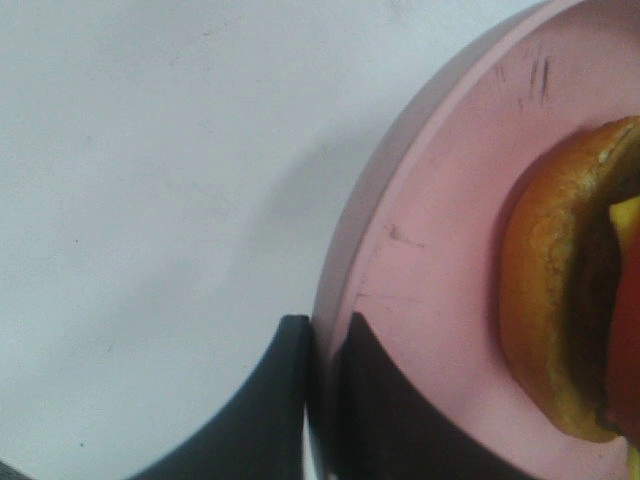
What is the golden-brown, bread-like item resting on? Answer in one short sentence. It is resting on the pink plate.
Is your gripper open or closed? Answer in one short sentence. My gripper looks closed, or nearly so, with its dark tips on either side of the plate's rim.
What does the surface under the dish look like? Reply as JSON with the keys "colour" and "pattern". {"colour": "pale grey", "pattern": "mostly plain"}
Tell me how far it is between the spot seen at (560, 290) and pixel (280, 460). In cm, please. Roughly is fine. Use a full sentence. The distance of the spot seen at (560, 290) from pixel (280, 460) is about 9 centimeters.
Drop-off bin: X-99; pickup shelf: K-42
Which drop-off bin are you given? Bin X-99
